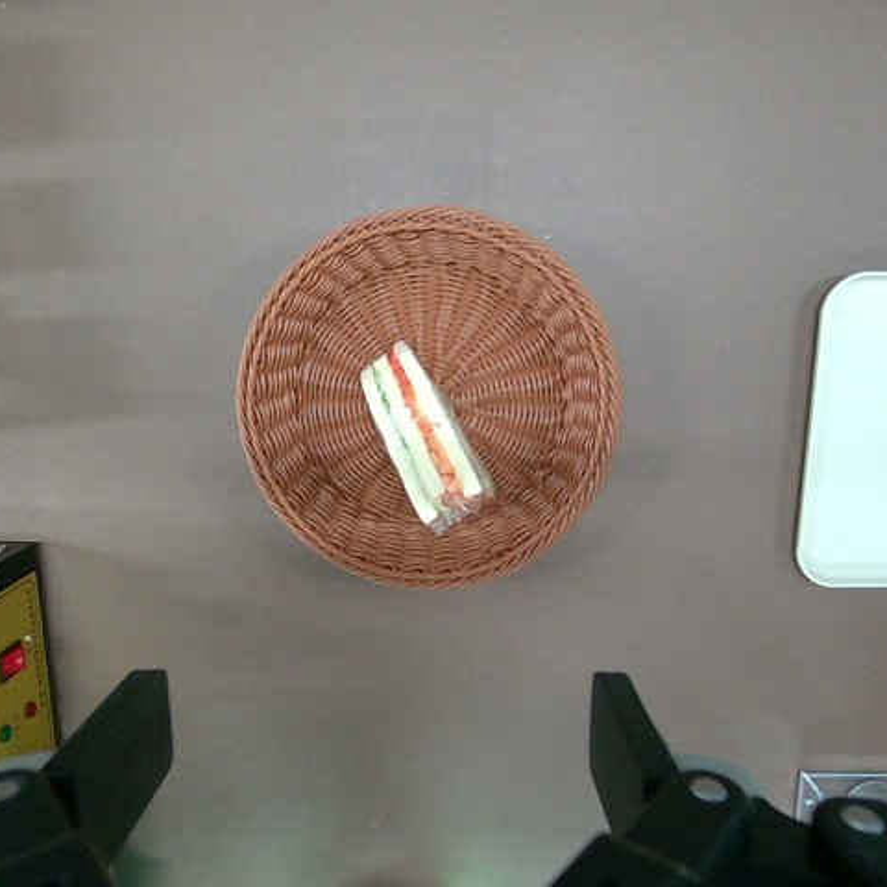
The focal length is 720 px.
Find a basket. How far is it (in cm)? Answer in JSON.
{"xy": [501, 324], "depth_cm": 57.4}
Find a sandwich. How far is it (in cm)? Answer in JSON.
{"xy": [440, 470], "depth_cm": 49.9}
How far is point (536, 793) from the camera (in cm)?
67.7
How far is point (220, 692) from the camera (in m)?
0.664
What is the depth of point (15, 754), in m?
0.596
